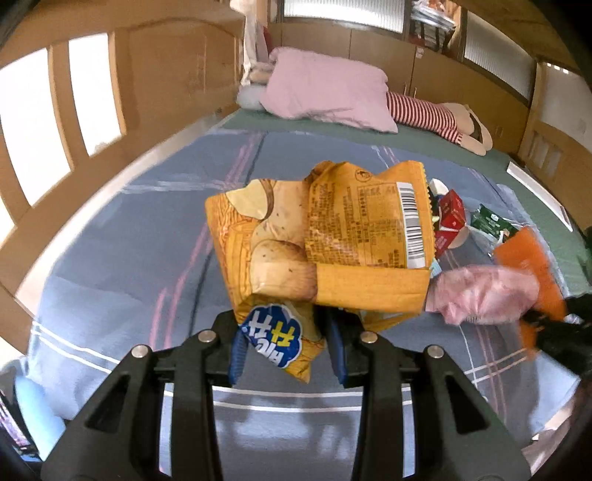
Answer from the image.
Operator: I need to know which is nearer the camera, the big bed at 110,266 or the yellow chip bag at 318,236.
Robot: The yellow chip bag.
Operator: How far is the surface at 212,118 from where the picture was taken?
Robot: 649 mm.
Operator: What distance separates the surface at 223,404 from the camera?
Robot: 139 mm.
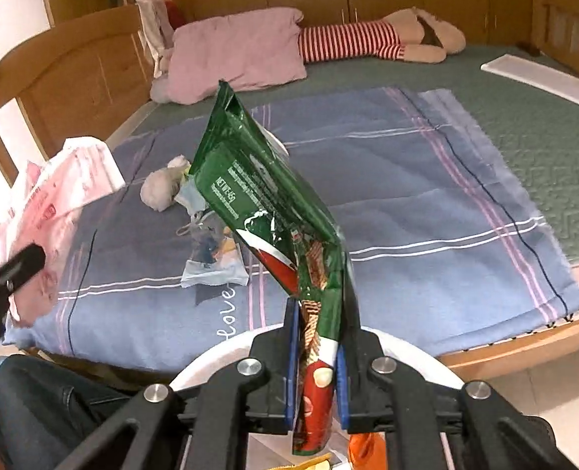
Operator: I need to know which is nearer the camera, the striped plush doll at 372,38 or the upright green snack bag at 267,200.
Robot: The upright green snack bag.
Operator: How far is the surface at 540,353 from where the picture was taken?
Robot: 267 mm.
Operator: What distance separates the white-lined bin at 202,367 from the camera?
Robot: 238 mm.
